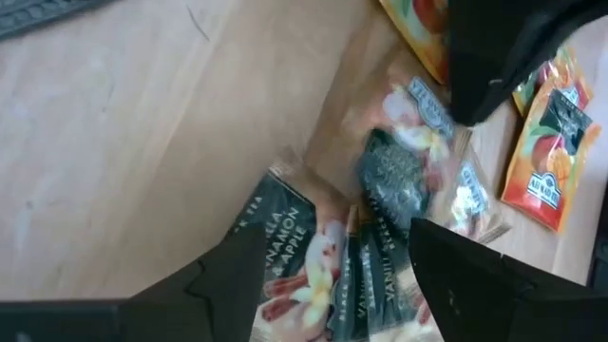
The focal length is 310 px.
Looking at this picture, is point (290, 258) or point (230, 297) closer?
point (230, 297)

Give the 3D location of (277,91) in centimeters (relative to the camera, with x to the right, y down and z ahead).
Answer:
(-1.2, -3.3, 12.2)

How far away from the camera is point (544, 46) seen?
0.14 meters

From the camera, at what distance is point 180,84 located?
10.8cm

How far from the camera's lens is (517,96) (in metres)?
0.17

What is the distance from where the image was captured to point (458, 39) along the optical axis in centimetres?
13.6

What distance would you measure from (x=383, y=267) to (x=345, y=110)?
2.69 inches

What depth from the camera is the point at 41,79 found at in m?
0.09

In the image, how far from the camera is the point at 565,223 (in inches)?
7.91

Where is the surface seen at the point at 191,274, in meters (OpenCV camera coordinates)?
(-0.025, 0.022, 0.067)

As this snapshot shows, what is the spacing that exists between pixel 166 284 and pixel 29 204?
0.211 ft

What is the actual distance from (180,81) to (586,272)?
0.28 meters

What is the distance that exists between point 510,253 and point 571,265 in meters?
0.07

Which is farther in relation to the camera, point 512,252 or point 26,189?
point 512,252

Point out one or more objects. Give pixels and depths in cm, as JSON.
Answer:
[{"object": "beige sachets", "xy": [380, 228], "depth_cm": 12.9}]

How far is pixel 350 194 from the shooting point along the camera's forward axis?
0.13 m

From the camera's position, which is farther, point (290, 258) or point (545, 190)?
point (545, 190)

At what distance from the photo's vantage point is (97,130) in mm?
99
